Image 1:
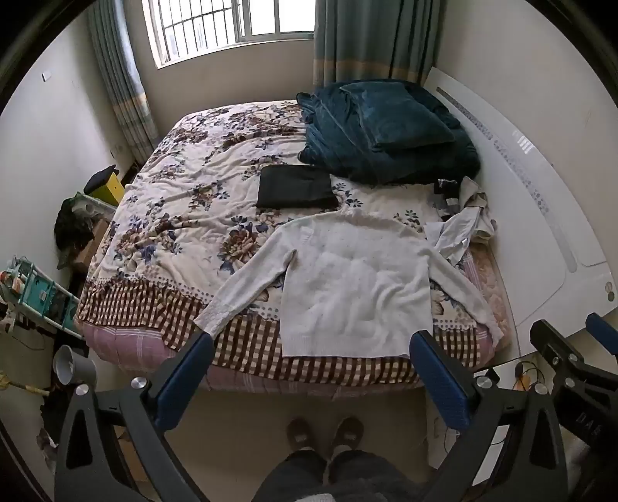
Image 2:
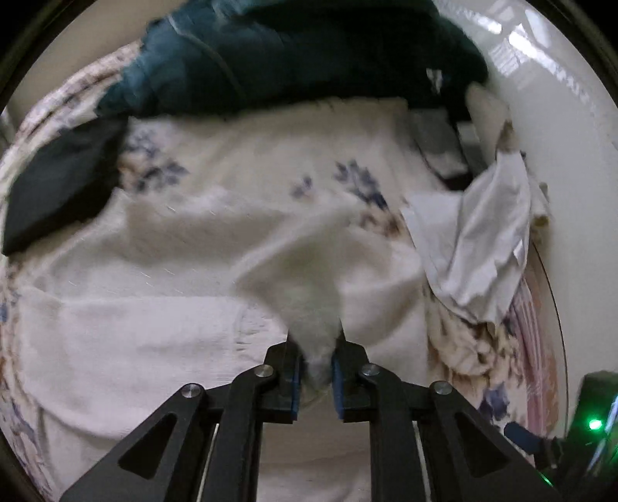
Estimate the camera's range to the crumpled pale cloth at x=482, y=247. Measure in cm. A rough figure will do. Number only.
21
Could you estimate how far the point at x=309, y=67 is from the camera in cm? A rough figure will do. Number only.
27
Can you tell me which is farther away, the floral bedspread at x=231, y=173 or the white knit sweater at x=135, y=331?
floral bedspread
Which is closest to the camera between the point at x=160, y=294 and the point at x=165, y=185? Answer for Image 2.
point at x=160, y=294
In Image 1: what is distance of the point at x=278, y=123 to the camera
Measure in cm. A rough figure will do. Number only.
129
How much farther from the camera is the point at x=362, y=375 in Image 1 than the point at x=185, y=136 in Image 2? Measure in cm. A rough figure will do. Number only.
36
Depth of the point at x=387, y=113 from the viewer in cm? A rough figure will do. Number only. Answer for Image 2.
33
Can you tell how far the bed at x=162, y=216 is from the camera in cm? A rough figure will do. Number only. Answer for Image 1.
91
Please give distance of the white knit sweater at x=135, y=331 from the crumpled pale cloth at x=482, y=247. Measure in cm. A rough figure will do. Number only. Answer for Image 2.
35
